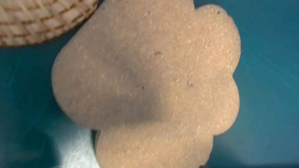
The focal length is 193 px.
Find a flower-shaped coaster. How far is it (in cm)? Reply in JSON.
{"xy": [145, 68], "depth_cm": 10.7}
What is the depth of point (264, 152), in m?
0.174
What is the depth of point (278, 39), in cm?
15.3
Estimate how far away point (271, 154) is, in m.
0.180
